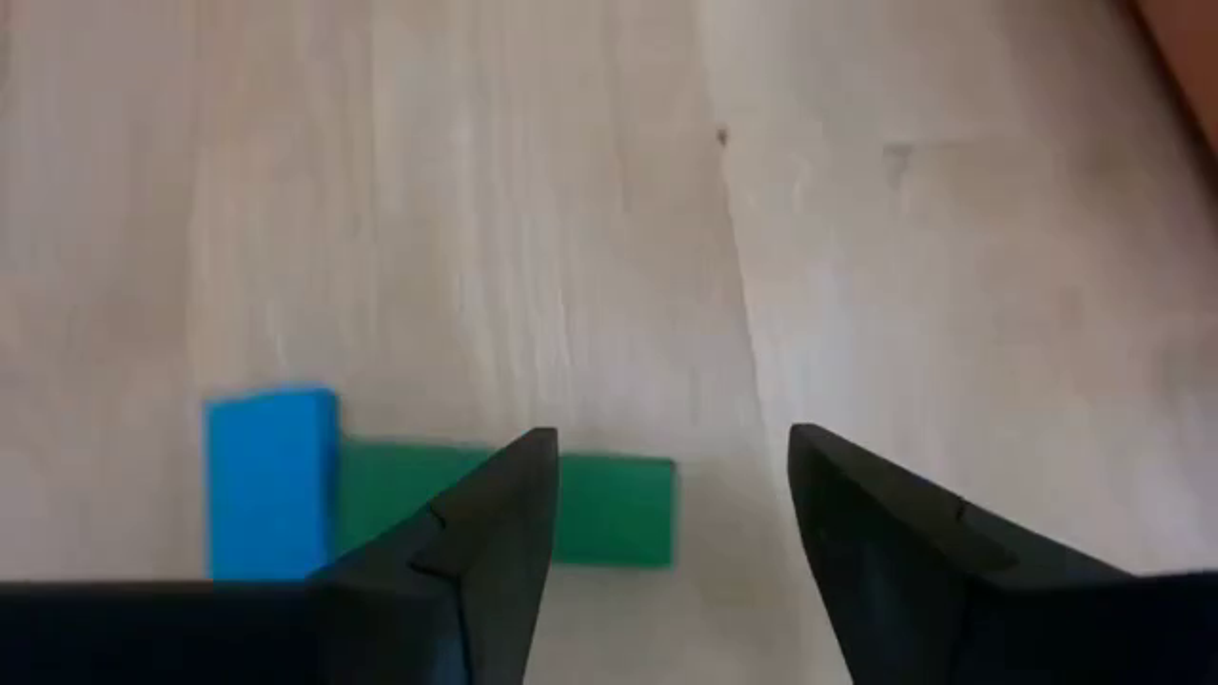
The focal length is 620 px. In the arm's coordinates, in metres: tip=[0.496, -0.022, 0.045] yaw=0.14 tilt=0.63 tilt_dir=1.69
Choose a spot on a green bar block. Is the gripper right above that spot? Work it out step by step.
Green bar block: at (377, 474)
Going straight down, the gripper lands at: (654, 467)
Error right in the image ~ -0.065 m
Error up in the image ~ -0.002 m
Image right, in the arm's axes = (cos(yaw), sin(yaw)) = (cos(0.14), sin(0.14)) = (0.990, 0.140)
Image up, in the arm's axes = (-sin(yaw), cos(yaw)) = (-0.140, 0.990)
Move = error right * image right + error up * image up = -0.065 * (0.990, 0.140) + (-0.002) * (-0.140, 0.990) = (-0.064, -0.011) m
New position = tip + move = (0.496, -0.022) + (-0.064, -0.011) = (0.432, -0.033) m
Length of the move = sqrt((-0.064)**2 + (-0.011)**2) = 0.065 m
Lined up (within 0.02 m)? 0.065 >= 0.02, so no
